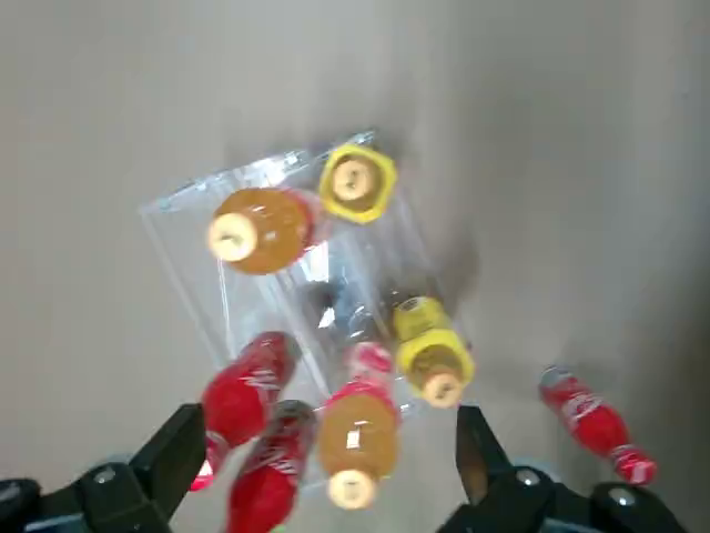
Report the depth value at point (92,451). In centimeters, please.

~63.0 centimeters

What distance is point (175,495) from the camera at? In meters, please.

~0.116 meters

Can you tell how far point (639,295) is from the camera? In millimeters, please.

~536 millimeters

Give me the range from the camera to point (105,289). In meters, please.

~0.588 meters

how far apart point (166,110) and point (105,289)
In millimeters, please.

~255 millimeters

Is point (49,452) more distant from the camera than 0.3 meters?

yes

